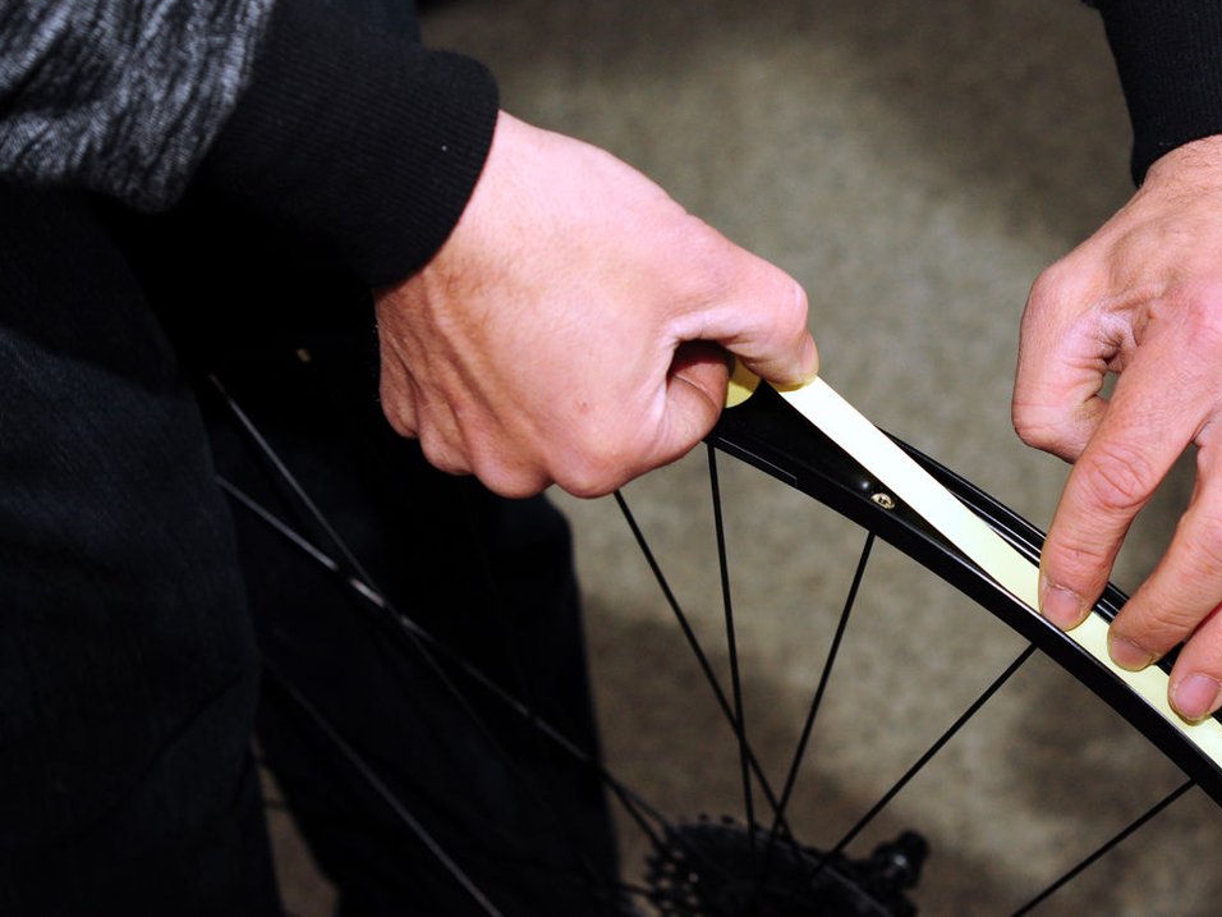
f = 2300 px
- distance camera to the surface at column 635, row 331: 67.1 cm
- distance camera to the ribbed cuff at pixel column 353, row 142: 65.6 cm
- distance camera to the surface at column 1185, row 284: 71.9 cm
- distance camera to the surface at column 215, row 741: 92.4 cm
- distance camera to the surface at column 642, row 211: 67.1 cm
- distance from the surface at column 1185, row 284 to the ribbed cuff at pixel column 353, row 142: 25.9 cm
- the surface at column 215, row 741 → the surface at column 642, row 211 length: 36.7 cm
